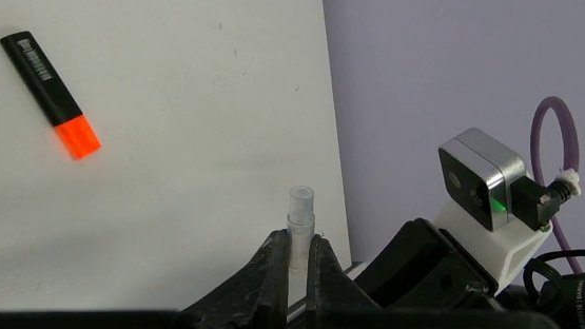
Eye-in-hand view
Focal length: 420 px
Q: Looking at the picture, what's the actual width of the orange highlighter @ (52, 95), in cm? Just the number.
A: 2.5
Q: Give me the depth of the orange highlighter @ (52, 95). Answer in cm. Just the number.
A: 33.2
